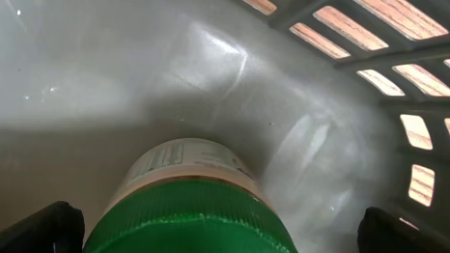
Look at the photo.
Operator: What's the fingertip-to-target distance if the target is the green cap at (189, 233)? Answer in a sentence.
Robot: The gap from the gripper tips to the green cap at (189, 233) is around 1.0 inches.
